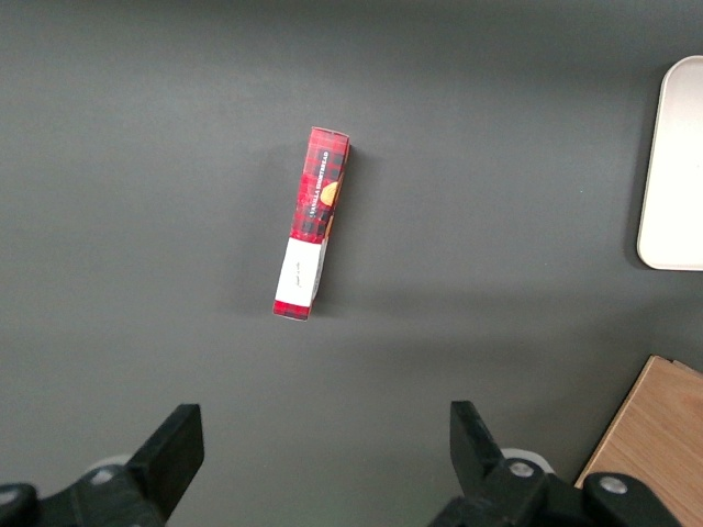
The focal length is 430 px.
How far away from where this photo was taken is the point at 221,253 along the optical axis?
55.3cm

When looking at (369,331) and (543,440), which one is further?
(543,440)

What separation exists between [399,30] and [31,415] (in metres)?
0.71

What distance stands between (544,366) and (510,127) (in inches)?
12.77

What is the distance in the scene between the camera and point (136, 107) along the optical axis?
517 mm

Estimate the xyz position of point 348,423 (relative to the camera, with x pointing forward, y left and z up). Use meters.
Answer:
(0.601, 0.008, -0.218)

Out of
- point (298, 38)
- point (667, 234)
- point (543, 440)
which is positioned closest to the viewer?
point (298, 38)

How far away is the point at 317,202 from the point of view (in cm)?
45.5

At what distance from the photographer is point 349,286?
1.854ft

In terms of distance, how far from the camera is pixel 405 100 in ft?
1.71

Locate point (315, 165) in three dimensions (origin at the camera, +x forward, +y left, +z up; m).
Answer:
(0.451, 0.041, 0.110)

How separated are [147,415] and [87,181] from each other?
0.33 m

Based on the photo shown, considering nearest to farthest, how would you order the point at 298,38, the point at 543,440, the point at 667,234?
the point at 298,38
the point at 667,234
the point at 543,440

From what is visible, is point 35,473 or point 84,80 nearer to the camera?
point 84,80

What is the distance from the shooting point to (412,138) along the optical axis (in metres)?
0.53

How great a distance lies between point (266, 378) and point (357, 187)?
28.7 cm

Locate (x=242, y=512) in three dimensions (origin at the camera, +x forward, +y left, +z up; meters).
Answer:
(0.628, 0.167, -0.361)

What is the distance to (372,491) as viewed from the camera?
62.6 centimetres

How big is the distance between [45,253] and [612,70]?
752 millimetres

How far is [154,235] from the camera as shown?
1.792 feet

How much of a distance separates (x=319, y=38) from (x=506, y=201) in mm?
307

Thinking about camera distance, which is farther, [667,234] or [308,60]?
[667,234]

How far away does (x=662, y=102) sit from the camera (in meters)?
0.53
